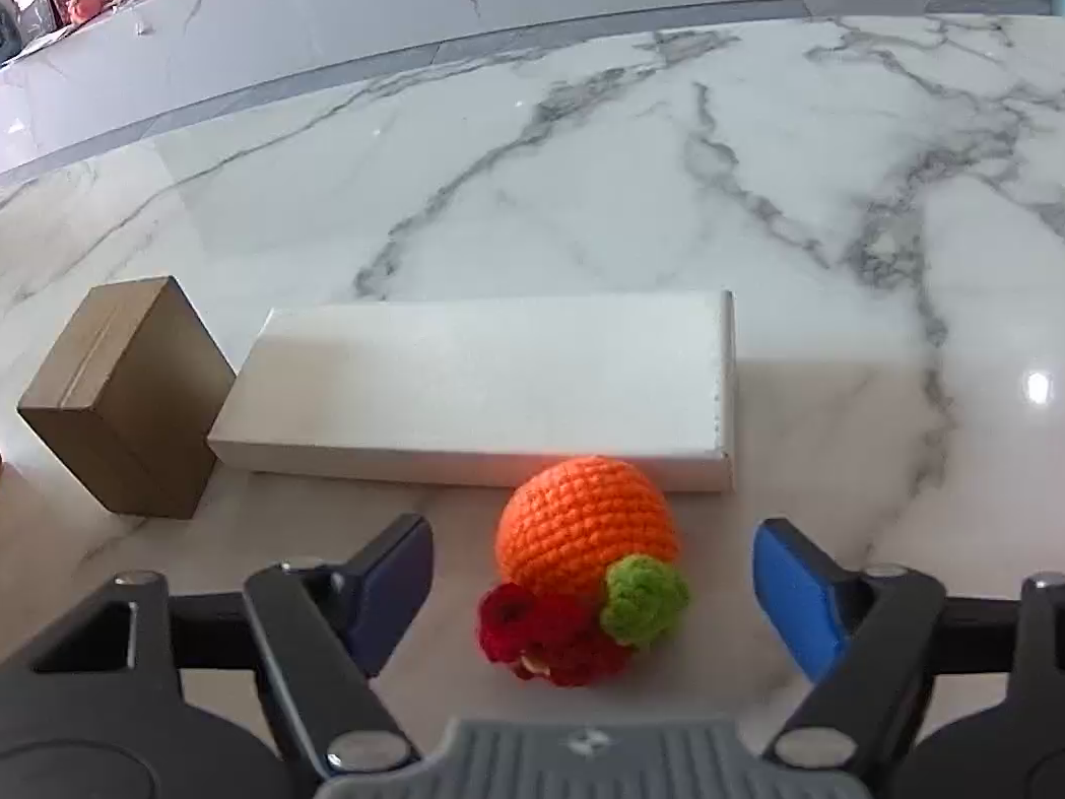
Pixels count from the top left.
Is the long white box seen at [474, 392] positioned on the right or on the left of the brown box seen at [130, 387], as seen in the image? Right
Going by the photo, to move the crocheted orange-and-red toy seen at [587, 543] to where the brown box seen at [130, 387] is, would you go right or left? Left
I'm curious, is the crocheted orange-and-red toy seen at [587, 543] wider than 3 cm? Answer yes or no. Yes
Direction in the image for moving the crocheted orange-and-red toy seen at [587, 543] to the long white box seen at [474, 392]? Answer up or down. Up
